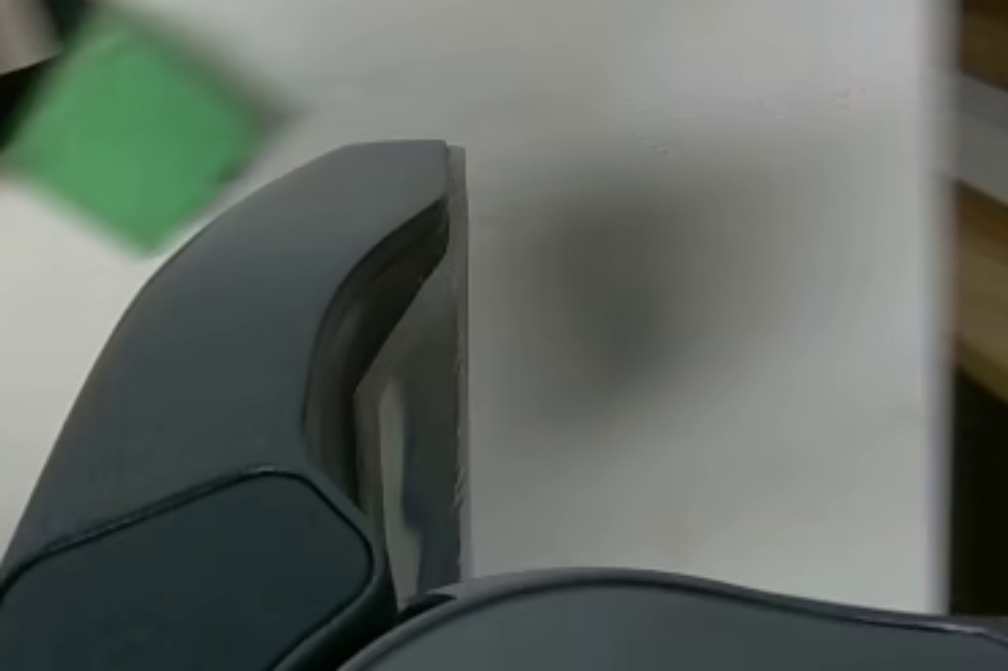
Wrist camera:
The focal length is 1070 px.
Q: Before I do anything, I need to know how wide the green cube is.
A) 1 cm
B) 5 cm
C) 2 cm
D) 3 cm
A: B
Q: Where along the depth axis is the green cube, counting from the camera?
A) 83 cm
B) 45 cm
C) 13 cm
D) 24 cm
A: D
